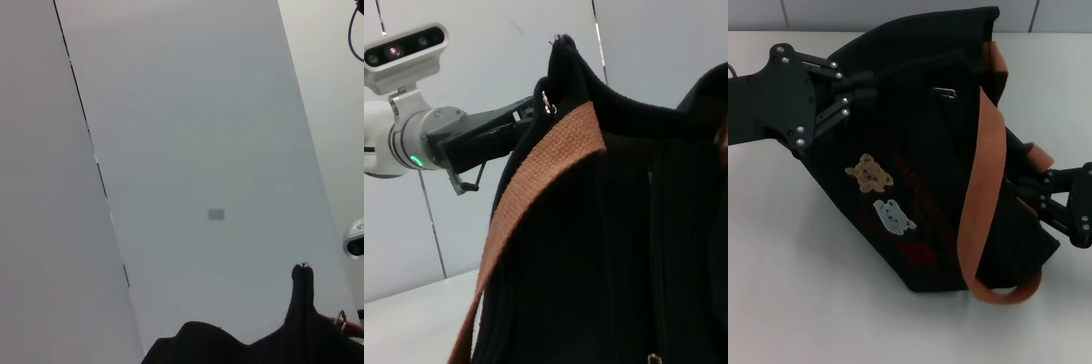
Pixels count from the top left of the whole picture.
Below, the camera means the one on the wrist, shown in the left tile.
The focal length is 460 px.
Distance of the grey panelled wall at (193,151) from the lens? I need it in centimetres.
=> 85.7 centimetres.
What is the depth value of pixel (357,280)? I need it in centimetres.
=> 254.6 centimetres.
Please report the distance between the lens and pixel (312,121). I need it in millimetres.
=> 2382 millimetres.
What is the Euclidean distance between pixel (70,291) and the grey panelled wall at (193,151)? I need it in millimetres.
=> 332 millimetres.
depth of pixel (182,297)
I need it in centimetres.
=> 87.9 centimetres.
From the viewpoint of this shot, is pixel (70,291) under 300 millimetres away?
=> No.
